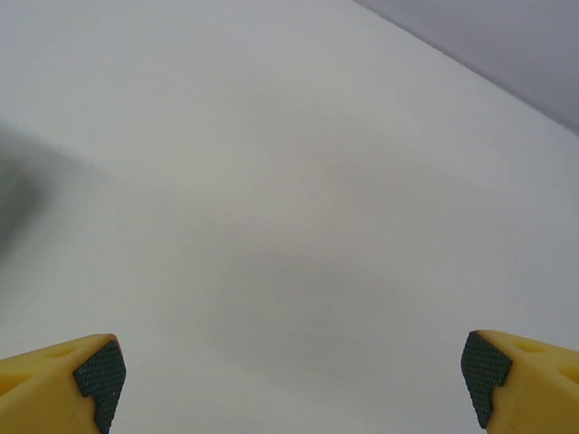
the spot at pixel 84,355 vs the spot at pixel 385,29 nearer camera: the spot at pixel 84,355
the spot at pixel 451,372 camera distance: 24.8 centimeters
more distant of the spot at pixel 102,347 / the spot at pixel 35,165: the spot at pixel 35,165
